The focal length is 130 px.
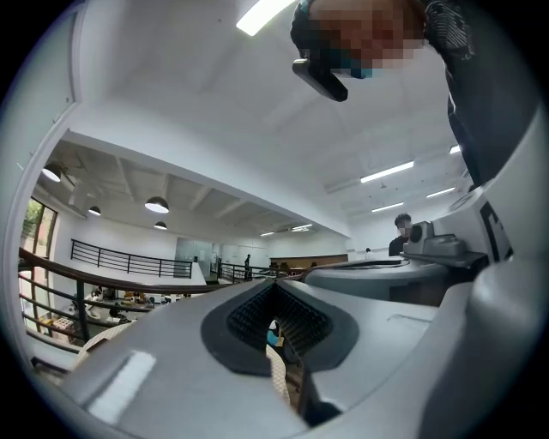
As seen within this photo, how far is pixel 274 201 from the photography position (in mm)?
2238

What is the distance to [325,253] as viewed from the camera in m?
6.685

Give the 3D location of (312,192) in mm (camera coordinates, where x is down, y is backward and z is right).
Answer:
(-703, -3637, 1156)

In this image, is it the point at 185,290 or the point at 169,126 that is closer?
the point at 185,290

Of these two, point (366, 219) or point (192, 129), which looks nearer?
point (192, 129)

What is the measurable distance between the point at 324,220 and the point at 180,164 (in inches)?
146.43

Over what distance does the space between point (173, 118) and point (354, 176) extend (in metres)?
4.868

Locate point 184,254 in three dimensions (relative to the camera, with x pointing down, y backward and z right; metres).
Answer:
(2.154, -6.279, -5.056)

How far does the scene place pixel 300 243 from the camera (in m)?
7.643

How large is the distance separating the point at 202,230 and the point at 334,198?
7.272 metres

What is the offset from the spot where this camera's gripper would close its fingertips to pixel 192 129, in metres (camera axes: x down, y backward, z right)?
(-1.261, -1.303, -1.129)

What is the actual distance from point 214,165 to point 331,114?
2.543 meters

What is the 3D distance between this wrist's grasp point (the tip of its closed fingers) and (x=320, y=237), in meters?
7.523

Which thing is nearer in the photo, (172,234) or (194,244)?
(172,234)

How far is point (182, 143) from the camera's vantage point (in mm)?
1268

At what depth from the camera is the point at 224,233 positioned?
26.080 feet

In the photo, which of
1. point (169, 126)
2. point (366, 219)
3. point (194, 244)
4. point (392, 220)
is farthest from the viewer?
point (194, 244)

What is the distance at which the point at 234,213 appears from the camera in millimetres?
7055

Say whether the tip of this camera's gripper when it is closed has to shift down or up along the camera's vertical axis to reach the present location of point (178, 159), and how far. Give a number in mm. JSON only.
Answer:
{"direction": "up", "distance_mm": 711}

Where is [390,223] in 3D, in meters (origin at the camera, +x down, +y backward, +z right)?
(0.325, -4.722, 5.442)

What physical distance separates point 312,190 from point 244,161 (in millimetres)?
2359

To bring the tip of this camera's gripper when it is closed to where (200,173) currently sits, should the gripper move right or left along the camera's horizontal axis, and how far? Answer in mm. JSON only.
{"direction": "left", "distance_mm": 874}

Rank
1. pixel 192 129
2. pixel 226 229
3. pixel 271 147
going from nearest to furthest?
pixel 192 129
pixel 271 147
pixel 226 229

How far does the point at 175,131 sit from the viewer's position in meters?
1.220

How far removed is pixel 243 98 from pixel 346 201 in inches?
208.76

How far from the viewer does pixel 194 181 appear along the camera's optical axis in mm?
1470

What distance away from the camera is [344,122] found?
223.7 cm
